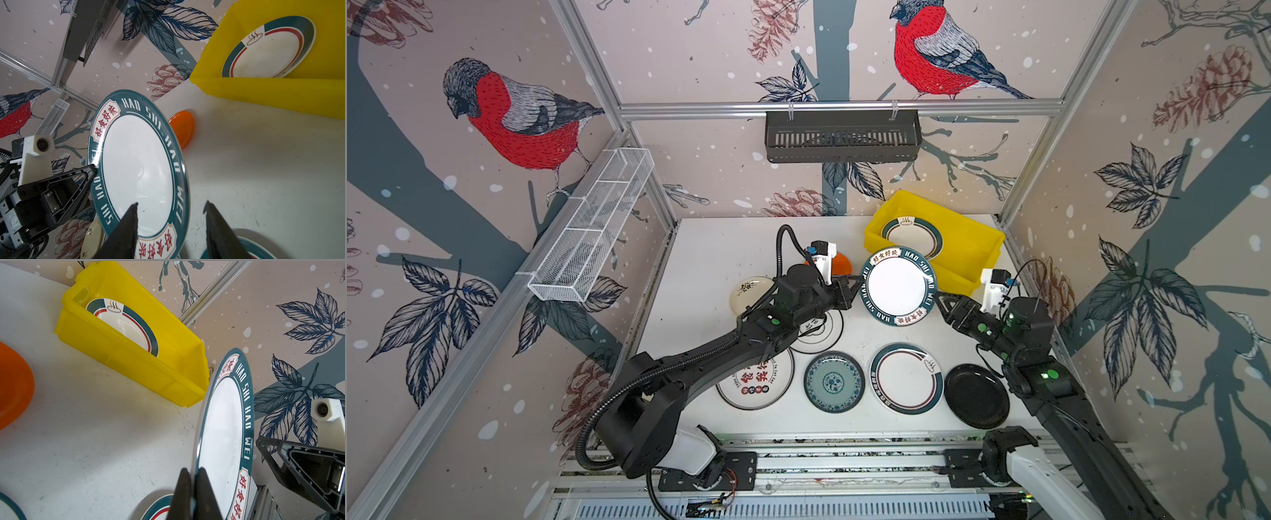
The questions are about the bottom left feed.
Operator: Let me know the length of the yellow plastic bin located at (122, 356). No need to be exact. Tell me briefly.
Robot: The maximum extent of the yellow plastic bin located at (122, 356) is roughly 15 in.
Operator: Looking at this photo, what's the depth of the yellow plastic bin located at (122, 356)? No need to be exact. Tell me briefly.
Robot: The depth of the yellow plastic bin located at (122, 356) is 14 in.
